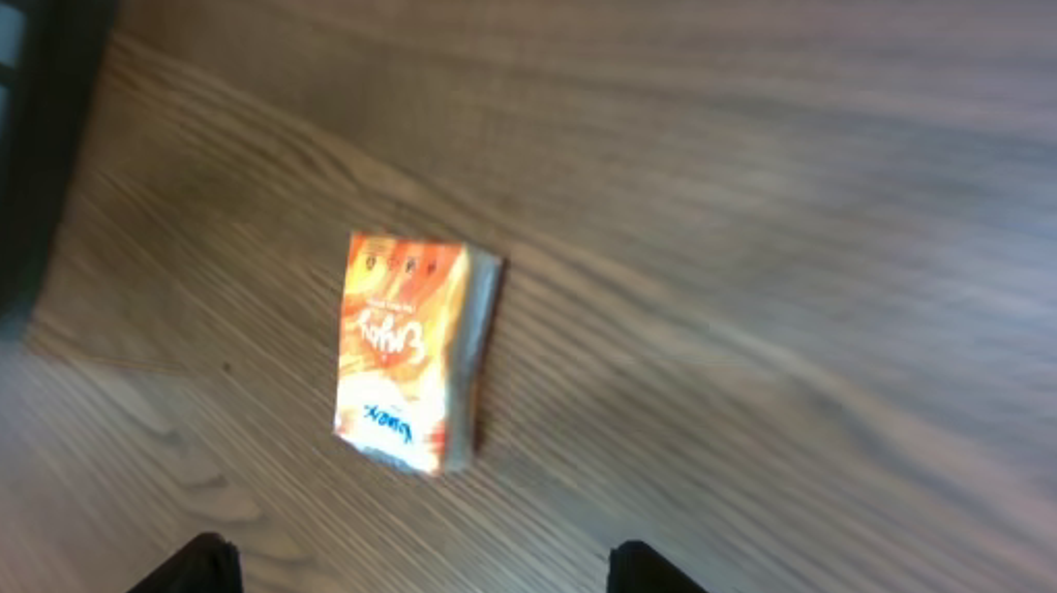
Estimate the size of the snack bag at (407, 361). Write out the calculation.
Real size: about 7.4 cm
Opposite edges: (392, 461), (427, 242)
Size in the image = sqrt((427 - 392)^2 + (461 - 242)^2) = 222 px
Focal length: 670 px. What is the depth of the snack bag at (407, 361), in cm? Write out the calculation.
Depth = focal length * real size / size in the image = 670 * 7.4 / 222 = 22.3 cm
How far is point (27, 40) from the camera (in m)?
0.321
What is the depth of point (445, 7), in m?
0.247
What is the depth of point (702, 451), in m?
0.201
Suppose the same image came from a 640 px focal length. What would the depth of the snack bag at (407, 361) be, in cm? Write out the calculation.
Depth = focal length * real size / size in the image = 640 * 7.4 / 222 = 21.3 cm
